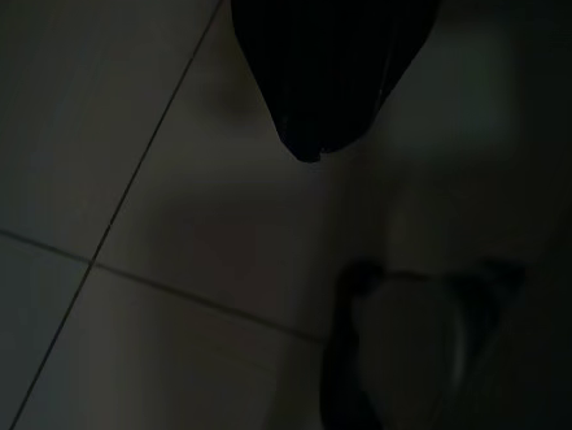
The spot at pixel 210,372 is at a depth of 21.9 in.
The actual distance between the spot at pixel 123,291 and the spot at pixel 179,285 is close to 2.5 in.
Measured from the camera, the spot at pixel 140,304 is 23.0 in away.
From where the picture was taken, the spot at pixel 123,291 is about 23.2 in away.
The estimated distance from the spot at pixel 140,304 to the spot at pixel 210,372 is 4.4 in.
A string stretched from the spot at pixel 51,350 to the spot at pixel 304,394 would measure 11.1 in.
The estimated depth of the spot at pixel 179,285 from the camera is 23.3 in.
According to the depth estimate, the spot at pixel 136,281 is 23.4 in from the camera.
